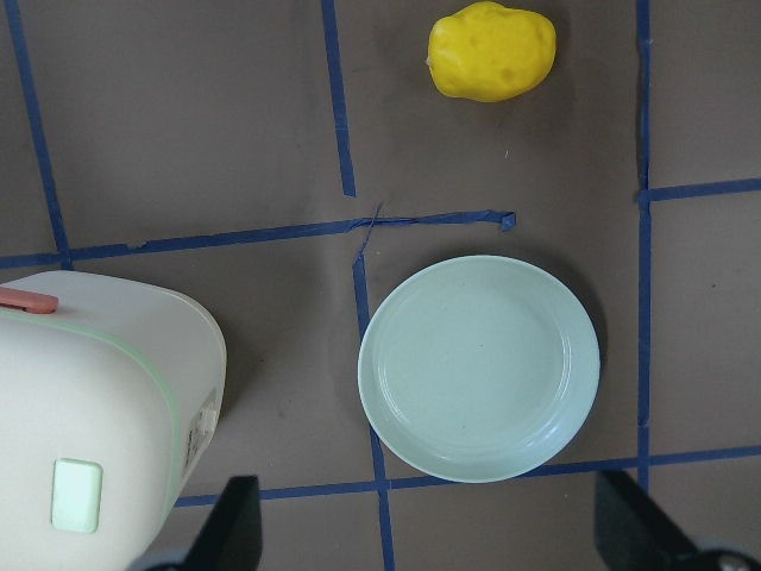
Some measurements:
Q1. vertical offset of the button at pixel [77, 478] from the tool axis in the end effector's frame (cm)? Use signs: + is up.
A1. -6.0

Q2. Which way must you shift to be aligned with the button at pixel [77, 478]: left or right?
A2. left

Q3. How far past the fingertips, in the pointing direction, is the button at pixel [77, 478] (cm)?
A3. 13.7

